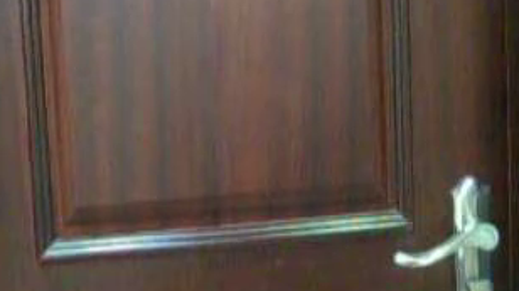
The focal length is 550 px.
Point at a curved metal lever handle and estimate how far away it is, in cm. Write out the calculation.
Pixel: (481, 234)
Edges: (394, 260), (498, 232)
Size in the image = √((498 − 394)² + (260 − 232)²) = 108 px
True size ≈ 11.6 cm
Depth = focal length × true size / size in the image = 550 × 11.6 / 108 = 59.1 cm
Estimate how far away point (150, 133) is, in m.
0.64
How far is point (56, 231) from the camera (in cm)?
64.1
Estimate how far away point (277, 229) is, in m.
0.64
